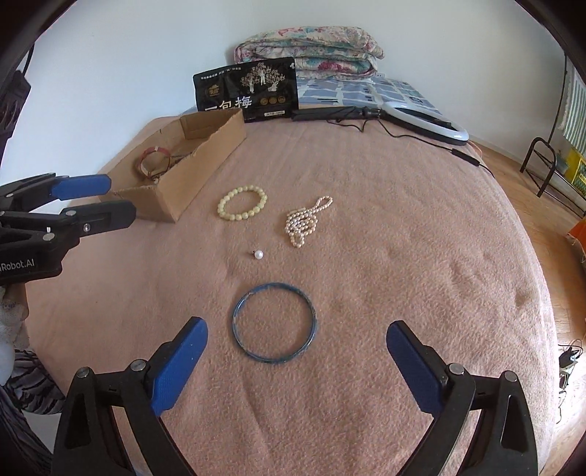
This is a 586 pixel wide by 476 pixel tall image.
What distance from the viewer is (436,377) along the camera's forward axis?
0.061 m

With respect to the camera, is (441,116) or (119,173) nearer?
(119,173)

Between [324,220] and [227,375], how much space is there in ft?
0.590

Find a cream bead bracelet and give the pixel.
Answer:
(234, 217)

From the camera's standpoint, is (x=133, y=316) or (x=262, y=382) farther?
(x=133, y=316)

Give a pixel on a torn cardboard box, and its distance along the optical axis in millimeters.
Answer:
[199, 174], 275 millimeters

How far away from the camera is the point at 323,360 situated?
157mm

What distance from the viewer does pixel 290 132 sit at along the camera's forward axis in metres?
0.396

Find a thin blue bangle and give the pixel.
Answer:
(275,285)

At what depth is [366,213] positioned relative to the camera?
0.246 metres

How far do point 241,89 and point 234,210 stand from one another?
35.2 centimetres

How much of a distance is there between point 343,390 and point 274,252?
14.0 cm

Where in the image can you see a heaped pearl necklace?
(301,223)

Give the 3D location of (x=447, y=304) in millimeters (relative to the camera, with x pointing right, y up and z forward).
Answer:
(143, -47, 173)

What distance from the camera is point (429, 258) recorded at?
0.206 metres

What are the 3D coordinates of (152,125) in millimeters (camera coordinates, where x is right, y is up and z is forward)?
(-466, 421, 534)

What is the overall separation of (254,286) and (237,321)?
0.036 metres

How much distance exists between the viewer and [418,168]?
0.307m

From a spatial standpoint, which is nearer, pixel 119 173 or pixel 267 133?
pixel 119 173

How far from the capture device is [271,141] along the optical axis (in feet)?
1.225

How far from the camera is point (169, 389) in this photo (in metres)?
0.063
